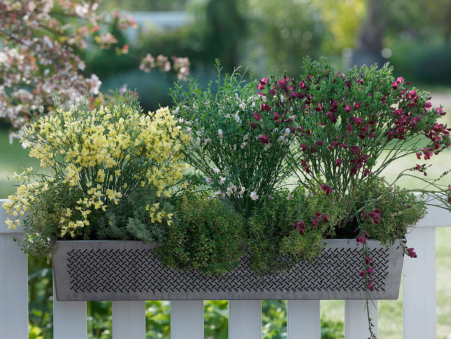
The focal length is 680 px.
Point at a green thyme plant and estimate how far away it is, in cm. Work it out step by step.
Pixel: (290, 229)
Opposite edges: (251, 263), (328, 195)
Size in the image = √((328 - 251)² + (263 - 195)²) = 103 px
Real size ≈ 22.8 cm
Depth = focal length · real size / size in the image = 680 · 22.8 / 103 = 150.5 cm
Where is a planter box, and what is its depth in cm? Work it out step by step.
Pixel: (241, 283)
Opposite edges: (54, 275), (398, 275)
Size in the image = 398 - 54 = 344 px
Real size ≈ 78.3 cm
Depth = focal length · real size / size in the image = 680 · 78.3 / 344 = 154.8 cm
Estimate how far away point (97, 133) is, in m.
1.45
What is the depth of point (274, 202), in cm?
153.6
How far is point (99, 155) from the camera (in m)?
1.44
